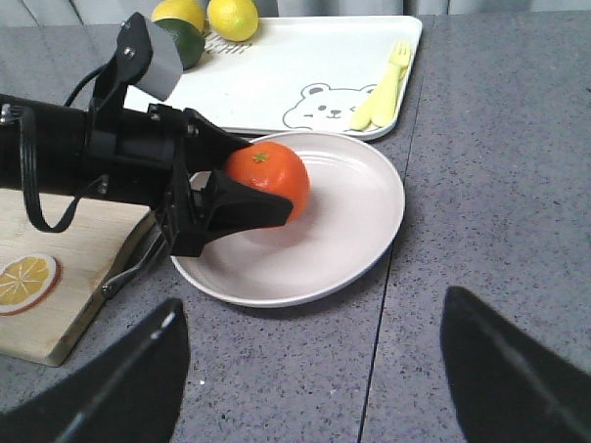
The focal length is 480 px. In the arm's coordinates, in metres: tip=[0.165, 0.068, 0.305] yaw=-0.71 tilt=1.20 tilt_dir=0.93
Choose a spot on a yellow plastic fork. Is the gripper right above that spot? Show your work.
Yellow plastic fork: at (384, 110)
Going straight down, the gripper lands: below the picture
Error right in the picture ≈ 0.038 m
Error up in the picture ≈ 0.365 m
Picture right, in the arm's axes = (cos(yaw), sin(yaw)) = (cos(-0.71), sin(-0.71)) = (0.758, -0.652)
Picture up, in the arm's axes = (-sin(yaw), cos(yaw)) = (0.652, 0.758)
Move = error right × picture right + error up × picture up = 0.038 × (0.758, -0.652) + 0.365 × (0.652, 0.758) = (0.267, 0.252) m
Goal = tip + move = (0.165, 0.068) + (0.267, 0.252) = (0.432, 0.320) m
Length of the move = √(0.267² + 0.252²) = 0.367 m
Lined up (within 0.02 m)? 0.367 ≥ 0.02, so no
